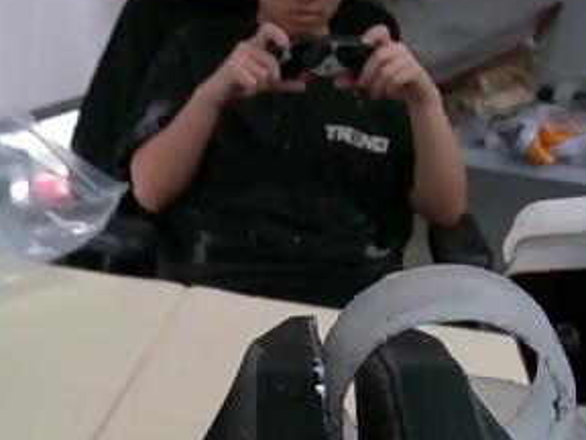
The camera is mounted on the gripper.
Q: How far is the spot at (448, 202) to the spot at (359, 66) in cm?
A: 29.4cm
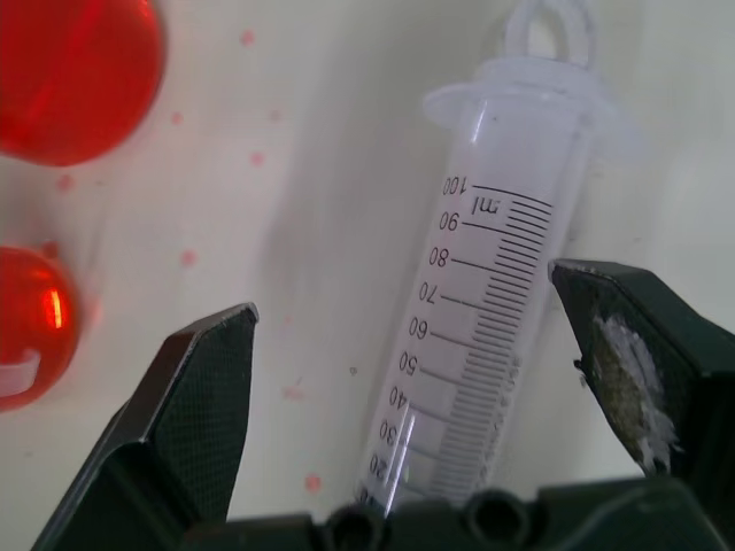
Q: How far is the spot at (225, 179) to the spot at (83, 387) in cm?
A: 8.0cm
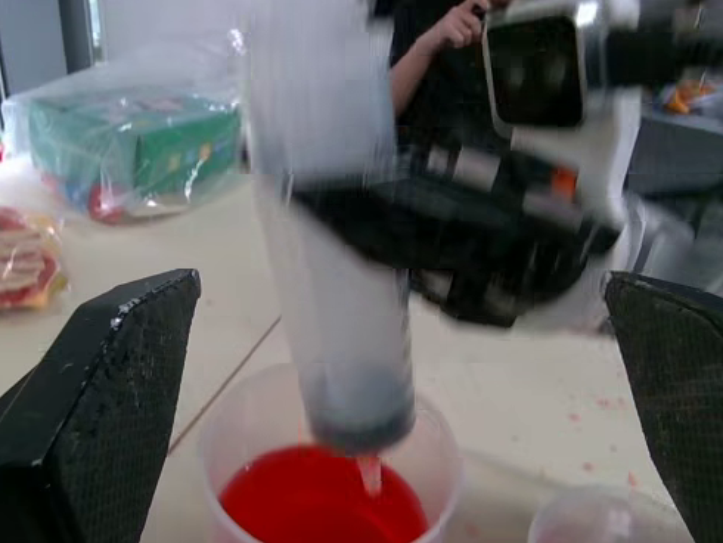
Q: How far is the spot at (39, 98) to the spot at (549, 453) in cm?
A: 52.7cm
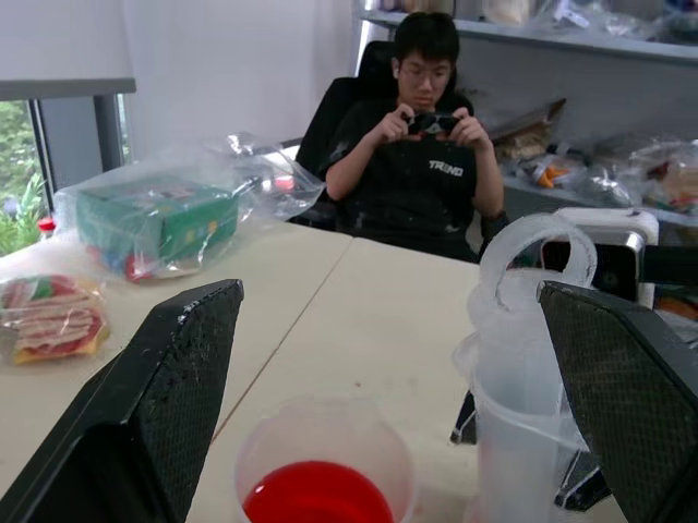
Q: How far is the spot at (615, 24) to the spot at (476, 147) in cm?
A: 66.6cm
